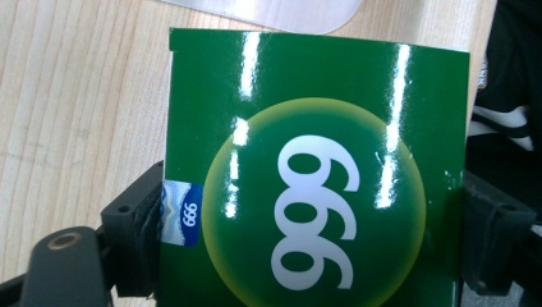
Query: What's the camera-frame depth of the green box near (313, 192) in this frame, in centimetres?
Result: 6.9 cm
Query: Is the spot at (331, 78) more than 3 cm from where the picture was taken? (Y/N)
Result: Y
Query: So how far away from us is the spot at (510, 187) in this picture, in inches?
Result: 11.1 in
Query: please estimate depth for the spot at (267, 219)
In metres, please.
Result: 0.070 m
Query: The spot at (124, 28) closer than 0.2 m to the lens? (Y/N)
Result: Y
